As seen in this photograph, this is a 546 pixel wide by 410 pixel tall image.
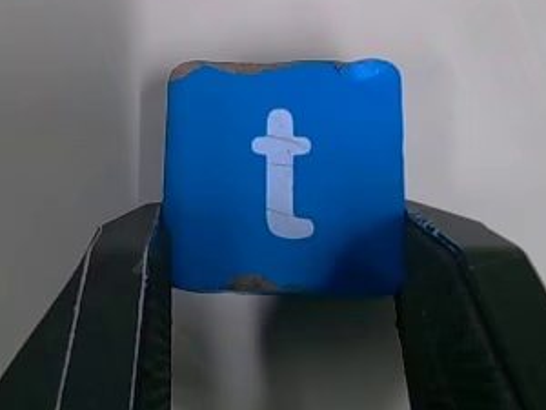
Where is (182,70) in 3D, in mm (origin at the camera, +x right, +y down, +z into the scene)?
(-13, -19, 99)

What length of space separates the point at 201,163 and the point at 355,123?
0.070ft

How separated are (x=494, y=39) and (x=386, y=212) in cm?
5.3

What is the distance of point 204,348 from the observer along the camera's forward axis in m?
0.107

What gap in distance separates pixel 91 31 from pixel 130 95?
0.046 feet

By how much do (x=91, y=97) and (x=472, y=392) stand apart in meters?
0.076

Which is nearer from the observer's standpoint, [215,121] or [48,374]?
[48,374]

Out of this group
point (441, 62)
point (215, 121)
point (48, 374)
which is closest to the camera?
point (48, 374)

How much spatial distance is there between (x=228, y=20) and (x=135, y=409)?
8.1cm

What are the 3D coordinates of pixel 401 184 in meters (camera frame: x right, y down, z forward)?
(0.016, -0.003, 0.097)

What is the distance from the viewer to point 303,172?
96 millimetres

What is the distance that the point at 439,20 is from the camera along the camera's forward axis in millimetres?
131

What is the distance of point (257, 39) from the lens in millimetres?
125

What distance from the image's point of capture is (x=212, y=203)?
9.5 cm

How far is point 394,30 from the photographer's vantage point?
12.9cm

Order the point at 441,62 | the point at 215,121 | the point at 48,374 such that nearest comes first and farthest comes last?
the point at 48,374 < the point at 215,121 < the point at 441,62

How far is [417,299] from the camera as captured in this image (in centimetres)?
8.9

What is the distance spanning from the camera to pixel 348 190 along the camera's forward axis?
96 millimetres

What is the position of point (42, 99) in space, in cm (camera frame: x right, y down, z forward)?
(-3.9, -1.8, 11.7)

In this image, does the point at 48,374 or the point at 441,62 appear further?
the point at 441,62

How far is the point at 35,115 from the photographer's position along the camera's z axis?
0.116m

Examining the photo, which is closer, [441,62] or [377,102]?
[377,102]
